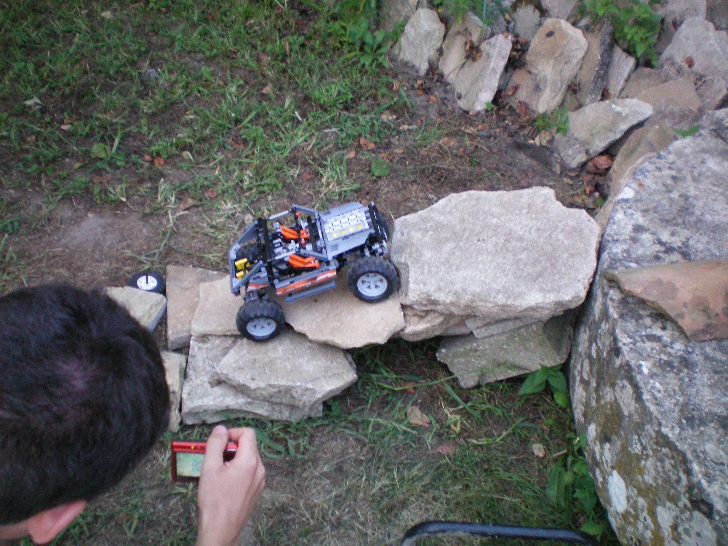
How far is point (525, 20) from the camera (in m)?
2.221
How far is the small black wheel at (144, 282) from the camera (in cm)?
175.6
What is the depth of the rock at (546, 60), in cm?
218.3
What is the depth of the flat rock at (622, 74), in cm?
238.7
